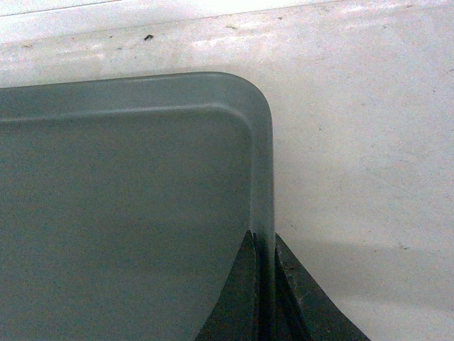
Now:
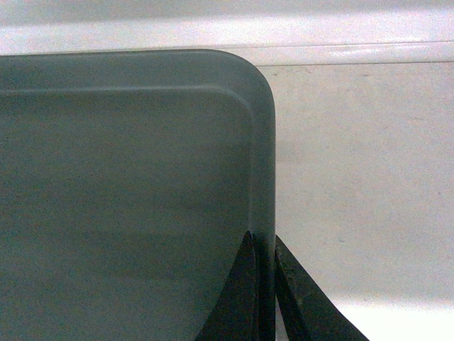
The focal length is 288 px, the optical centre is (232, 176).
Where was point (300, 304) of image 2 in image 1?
on the gripper
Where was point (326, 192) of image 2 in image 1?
[366, 157]
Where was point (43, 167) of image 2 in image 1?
out of view
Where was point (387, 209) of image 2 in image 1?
out of view
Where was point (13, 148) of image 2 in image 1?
out of view
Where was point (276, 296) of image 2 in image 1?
on the gripper
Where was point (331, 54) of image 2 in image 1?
out of view
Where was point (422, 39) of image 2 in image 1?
out of view
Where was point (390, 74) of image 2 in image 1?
out of view
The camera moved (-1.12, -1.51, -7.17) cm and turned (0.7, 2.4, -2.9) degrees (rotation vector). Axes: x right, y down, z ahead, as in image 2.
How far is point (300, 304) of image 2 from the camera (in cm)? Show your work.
In image 1: it moves with the camera, so can't triangulate
Estimated depth ≈ 6.7 cm
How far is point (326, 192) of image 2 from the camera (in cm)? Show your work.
In image 1: (366, 157)
Lens distortion: small
With the camera's turn undone = (366, 157) rotated by (-0.7, -2.4, 2.9) degrees = (352, 167)
Parallax in x = 352 − 326 = 26 px
Pixels from centre = 352 − 232 = 120 px
Depth = (focal length × move right − pixels from centre × move ahead) / parallax = (288 × (-1.12) − 120 × (-7.17)) / 26 = (-322.56 − (-860.4)) / 26 = 537.84 / 26 = 20.7 cm
